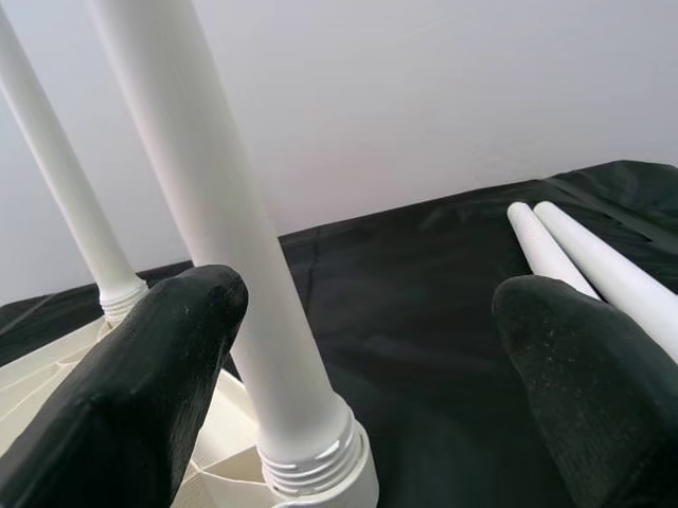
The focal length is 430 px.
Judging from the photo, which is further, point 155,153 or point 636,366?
point 155,153

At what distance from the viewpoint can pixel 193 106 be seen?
15.8 cm

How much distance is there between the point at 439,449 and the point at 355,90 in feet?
1.75

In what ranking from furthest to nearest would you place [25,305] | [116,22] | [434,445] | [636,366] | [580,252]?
[25,305], [580,252], [434,445], [116,22], [636,366]

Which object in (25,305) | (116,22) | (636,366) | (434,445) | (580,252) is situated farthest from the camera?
(25,305)

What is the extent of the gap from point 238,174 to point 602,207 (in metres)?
0.55

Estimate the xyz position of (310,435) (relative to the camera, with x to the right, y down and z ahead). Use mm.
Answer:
(-13, 87, 200)

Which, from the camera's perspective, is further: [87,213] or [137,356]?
[87,213]

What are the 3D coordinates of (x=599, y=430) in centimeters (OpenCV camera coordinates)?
(4.1, 2.9, 6.7)

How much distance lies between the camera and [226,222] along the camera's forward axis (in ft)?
0.56

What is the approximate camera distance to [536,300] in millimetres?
84

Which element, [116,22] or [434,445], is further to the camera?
[434,445]

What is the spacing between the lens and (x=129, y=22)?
0.15 metres

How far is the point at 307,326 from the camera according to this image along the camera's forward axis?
204 millimetres

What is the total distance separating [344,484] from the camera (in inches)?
8.17

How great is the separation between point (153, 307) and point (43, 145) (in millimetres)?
342

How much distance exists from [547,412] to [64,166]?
1.252 feet

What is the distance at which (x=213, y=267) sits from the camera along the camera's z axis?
0.322 feet

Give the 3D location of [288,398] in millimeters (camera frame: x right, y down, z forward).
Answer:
(-23, 68, 194)

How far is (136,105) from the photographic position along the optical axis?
0.16m

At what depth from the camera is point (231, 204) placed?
17.0 cm

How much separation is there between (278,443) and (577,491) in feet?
0.50
